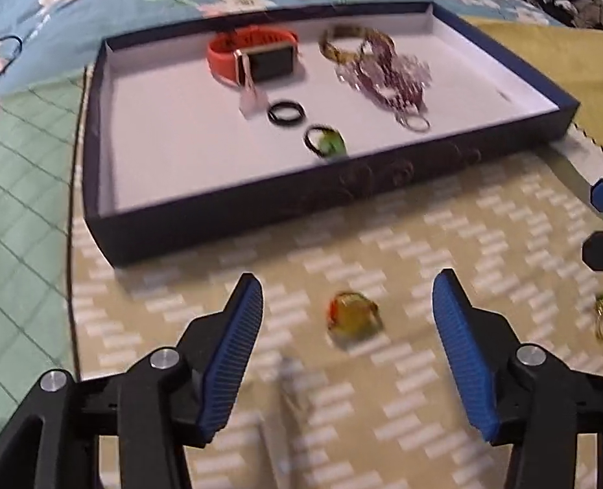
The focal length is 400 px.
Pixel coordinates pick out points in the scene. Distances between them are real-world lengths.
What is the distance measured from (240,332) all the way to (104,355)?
2.97 inches

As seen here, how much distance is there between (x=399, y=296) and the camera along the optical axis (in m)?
0.163

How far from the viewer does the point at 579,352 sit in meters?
0.141

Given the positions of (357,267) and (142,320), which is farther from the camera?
(357,267)

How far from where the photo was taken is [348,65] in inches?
10.12

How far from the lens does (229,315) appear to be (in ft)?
0.331

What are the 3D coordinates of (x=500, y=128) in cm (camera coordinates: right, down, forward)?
(10.8, -6.1, 19.2)

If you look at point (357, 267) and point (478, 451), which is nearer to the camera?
point (478, 451)

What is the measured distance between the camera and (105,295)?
15.7 centimetres

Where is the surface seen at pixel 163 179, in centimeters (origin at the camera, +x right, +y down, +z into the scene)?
(-7.3, -3.2, 19.9)

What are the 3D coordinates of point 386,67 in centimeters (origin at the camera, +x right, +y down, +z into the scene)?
(5.9, -12.5, 25.9)

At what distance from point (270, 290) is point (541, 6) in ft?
5.710

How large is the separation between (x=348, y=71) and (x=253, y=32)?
84 mm

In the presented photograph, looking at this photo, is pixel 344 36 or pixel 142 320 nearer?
pixel 142 320

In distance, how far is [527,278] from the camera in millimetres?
167

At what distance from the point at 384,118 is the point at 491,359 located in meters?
0.190

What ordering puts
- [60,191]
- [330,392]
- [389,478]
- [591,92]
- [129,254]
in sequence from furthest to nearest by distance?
[591,92] → [60,191] → [129,254] → [330,392] → [389,478]

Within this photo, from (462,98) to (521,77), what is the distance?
0.184ft

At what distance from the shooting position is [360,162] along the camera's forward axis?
0.171 metres

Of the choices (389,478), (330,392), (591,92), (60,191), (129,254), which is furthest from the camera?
(591,92)

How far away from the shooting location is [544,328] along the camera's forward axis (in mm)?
150

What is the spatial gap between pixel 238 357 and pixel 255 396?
4.5cm

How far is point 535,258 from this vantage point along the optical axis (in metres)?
0.173
